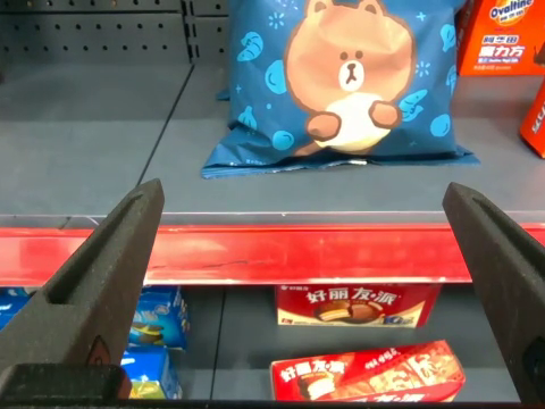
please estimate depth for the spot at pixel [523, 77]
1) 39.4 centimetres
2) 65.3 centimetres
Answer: 1) 39.4 centimetres
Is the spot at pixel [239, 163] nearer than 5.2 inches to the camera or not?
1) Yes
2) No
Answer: 2) No
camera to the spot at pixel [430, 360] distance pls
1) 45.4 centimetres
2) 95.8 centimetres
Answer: 1) 45.4 centimetres
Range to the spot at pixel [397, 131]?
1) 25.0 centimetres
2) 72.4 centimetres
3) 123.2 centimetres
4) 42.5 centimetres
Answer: 1) 25.0 centimetres
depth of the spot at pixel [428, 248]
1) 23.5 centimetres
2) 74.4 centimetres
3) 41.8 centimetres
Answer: 1) 23.5 centimetres
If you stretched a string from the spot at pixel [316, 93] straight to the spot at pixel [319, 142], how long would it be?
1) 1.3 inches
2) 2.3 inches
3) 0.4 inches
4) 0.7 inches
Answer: 1) 1.3 inches
